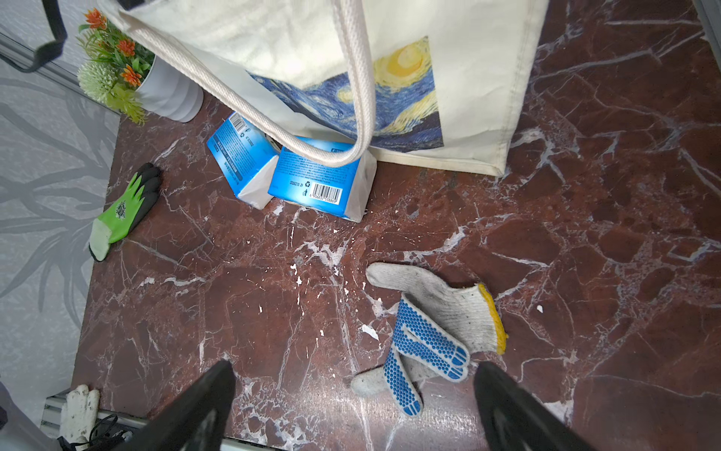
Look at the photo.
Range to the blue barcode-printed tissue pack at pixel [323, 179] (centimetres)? 33.6 centimetres from the camera.
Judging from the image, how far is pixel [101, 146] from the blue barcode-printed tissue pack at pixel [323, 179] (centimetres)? Close to 79.7 centimetres.
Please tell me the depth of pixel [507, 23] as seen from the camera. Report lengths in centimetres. I'd say 15.7 centimetres.
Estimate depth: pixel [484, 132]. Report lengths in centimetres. About 26.0 centimetres.
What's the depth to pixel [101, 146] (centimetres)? Close to 72.3 centimetres.
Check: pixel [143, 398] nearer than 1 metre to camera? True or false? true
